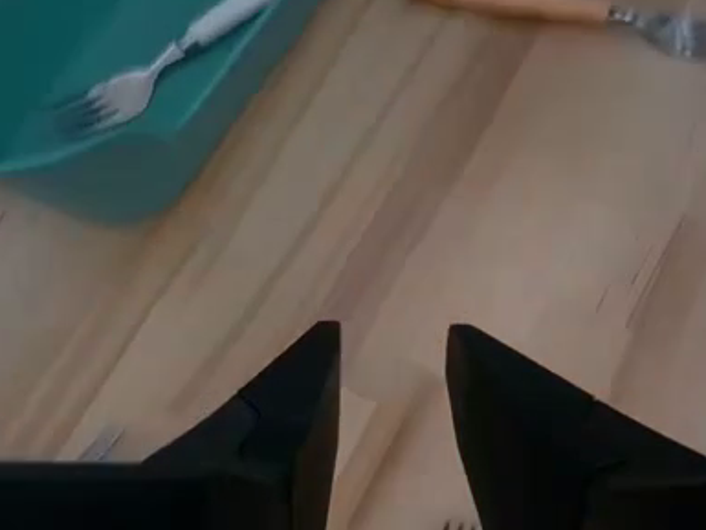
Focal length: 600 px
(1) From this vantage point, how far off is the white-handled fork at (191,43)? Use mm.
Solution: approx. 299 millimetres
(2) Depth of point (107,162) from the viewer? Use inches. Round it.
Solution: approx. 7 inches
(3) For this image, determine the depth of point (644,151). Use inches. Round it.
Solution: approx. 12 inches
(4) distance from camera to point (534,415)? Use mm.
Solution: approx. 70 millimetres
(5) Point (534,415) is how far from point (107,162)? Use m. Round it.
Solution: approx. 0.16 metres
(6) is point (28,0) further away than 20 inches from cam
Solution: no
